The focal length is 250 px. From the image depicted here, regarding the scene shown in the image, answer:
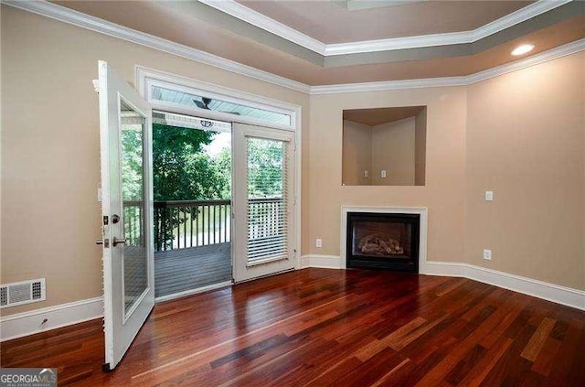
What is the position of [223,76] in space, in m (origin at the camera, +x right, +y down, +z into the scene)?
(-0.80, -1.36, 2.92)

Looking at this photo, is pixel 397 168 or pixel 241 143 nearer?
pixel 241 143

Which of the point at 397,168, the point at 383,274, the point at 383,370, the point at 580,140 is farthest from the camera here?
the point at 397,168

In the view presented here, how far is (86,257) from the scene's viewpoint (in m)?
2.24

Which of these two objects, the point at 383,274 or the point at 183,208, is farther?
the point at 183,208

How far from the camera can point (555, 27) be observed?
220cm

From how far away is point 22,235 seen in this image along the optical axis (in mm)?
1991

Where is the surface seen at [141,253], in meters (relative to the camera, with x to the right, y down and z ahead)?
(-1.39, 0.55, 2.32)

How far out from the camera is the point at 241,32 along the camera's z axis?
238 centimetres

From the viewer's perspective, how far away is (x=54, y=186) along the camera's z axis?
2102 mm

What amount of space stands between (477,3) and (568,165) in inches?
73.2

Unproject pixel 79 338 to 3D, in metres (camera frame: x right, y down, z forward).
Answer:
(-1.70, 1.15, 2.01)

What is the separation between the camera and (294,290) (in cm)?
295

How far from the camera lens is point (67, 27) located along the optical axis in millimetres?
2121

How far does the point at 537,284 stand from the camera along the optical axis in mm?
2787

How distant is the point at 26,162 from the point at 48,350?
1446 mm

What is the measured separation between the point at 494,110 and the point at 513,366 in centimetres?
277

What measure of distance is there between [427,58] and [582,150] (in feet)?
5.79

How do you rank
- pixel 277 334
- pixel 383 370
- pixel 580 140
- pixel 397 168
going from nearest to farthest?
1. pixel 383 370
2. pixel 277 334
3. pixel 580 140
4. pixel 397 168

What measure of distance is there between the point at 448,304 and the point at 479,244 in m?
1.16

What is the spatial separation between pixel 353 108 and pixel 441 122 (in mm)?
1184

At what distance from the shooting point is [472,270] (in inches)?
131
